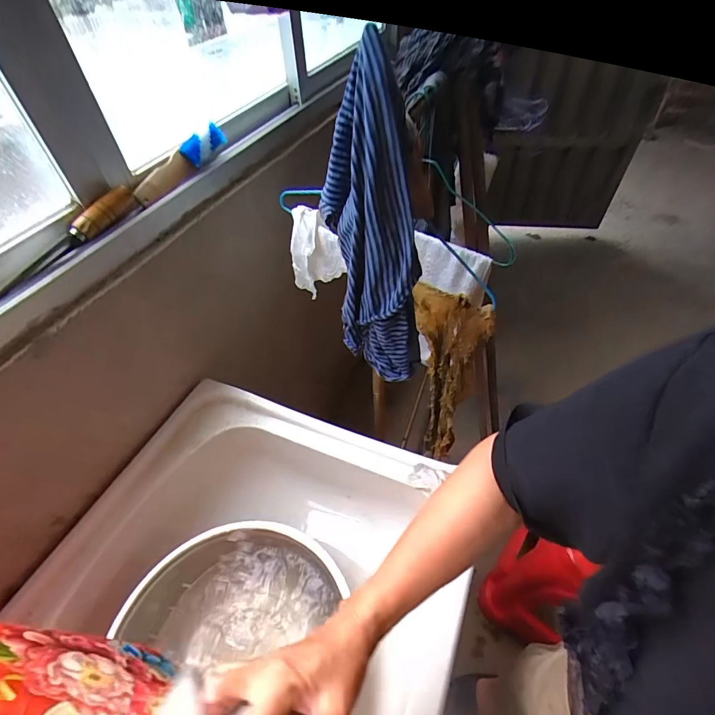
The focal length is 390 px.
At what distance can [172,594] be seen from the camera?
0.651 meters

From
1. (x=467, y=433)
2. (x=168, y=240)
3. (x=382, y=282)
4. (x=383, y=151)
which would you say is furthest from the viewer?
(x=467, y=433)

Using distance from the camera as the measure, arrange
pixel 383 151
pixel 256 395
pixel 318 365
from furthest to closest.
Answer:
pixel 318 365
pixel 256 395
pixel 383 151

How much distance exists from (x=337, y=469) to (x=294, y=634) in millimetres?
263

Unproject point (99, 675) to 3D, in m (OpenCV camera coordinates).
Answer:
(-0.228, 0.281, 0.344)

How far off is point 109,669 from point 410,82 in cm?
86.2

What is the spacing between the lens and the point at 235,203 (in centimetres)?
78.5

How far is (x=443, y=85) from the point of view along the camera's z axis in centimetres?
63.9

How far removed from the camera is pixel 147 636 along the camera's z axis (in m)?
0.620

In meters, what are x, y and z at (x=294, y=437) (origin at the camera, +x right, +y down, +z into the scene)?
(-0.116, 0.147, 0.717)

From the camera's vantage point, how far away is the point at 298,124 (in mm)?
803

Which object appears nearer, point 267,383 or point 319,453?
point 319,453

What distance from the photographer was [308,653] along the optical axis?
0.309 meters

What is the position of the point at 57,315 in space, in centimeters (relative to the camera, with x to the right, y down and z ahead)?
(-39.8, -5.6, 51.7)

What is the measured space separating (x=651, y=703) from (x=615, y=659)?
1.92 inches

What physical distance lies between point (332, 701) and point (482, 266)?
0.624 m

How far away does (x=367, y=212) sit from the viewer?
16.83 inches

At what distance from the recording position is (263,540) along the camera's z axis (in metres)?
0.710

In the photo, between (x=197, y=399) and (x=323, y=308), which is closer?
(x=197, y=399)

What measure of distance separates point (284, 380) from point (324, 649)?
3.256 ft

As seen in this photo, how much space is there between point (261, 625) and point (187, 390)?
0.436 m

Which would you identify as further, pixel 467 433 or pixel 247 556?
pixel 467 433

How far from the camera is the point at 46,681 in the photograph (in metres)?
0.304
